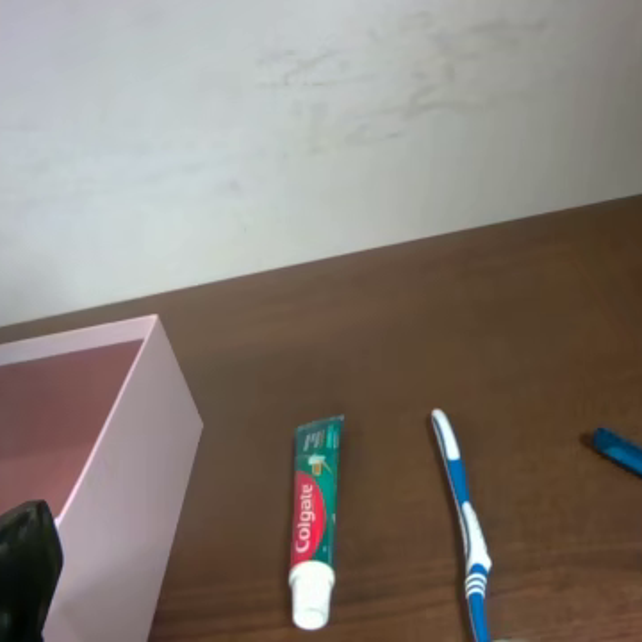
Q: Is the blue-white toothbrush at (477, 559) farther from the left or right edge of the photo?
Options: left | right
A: left
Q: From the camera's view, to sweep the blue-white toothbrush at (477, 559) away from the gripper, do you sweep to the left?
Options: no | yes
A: no
